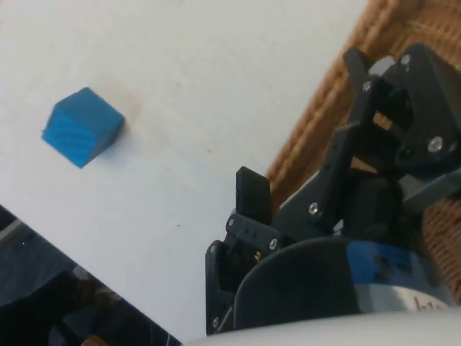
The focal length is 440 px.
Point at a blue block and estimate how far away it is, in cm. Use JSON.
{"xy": [83, 125], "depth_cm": 41.1}
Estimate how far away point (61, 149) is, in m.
0.434
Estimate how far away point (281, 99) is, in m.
0.383
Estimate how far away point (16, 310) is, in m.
1.746
